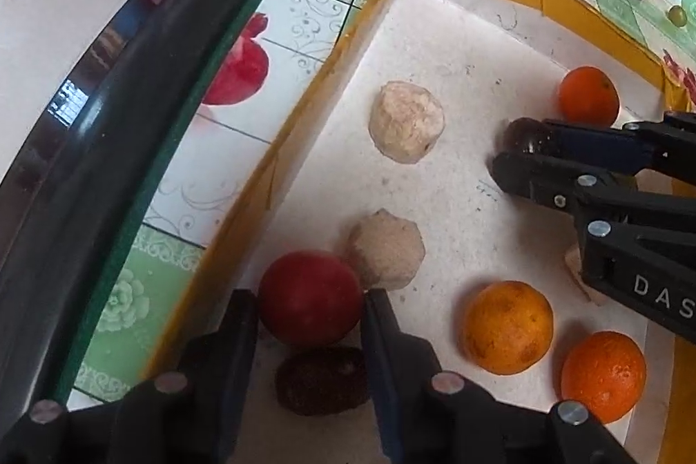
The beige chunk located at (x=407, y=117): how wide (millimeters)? 27 millimeters.
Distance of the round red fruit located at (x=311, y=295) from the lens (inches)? 4.1 inches.
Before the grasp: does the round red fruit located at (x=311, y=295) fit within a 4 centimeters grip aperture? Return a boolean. True
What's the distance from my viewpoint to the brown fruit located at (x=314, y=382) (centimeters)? 10.8 centimeters.
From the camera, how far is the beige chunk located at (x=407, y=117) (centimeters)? 15.2 centimeters.
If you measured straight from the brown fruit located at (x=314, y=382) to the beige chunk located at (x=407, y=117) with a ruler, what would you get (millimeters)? 97 millimeters.
